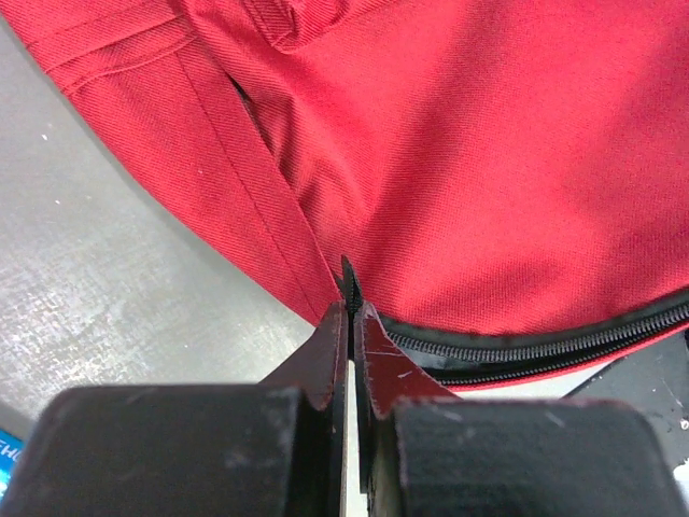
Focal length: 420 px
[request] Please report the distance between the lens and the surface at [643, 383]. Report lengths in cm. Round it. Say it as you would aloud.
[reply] Thirty-one centimetres
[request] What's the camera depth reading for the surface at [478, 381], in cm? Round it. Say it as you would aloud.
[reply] Seventeen centimetres
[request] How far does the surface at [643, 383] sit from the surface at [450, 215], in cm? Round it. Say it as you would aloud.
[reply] Twenty-four centimetres
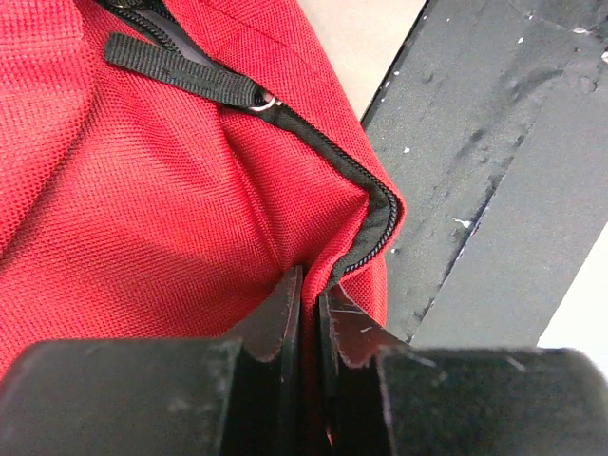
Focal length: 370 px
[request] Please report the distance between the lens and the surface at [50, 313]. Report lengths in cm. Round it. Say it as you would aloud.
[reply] Twelve centimetres
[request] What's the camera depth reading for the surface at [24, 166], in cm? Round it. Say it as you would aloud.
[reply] Eleven centimetres
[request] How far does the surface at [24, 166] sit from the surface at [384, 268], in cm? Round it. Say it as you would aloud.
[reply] Twelve centimetres
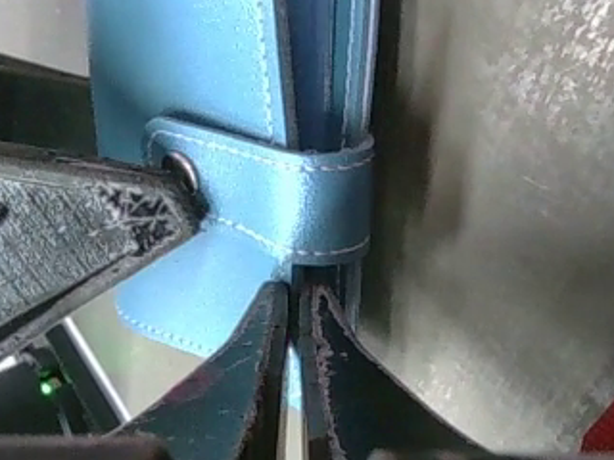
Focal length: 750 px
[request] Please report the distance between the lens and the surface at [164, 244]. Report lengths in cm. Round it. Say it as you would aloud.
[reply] Fourteen centimetres
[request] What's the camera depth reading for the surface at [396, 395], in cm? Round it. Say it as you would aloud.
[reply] Nine centimetres
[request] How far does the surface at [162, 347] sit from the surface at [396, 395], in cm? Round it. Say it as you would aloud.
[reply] Nineteen centimetres
